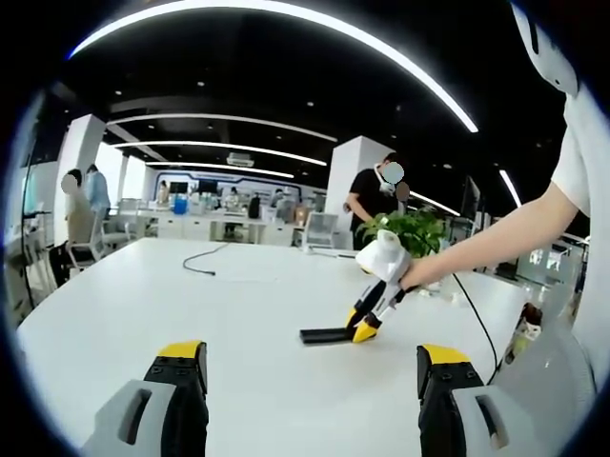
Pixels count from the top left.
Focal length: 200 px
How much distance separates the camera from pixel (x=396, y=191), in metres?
1.624 metres
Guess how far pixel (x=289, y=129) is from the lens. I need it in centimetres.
336.5 centimetres
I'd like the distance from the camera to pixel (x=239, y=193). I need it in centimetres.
479.4 centimetres
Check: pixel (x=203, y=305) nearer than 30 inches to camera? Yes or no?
yes
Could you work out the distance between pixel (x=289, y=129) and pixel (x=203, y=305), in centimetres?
381.0 centimetres
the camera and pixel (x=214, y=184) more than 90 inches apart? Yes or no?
yes
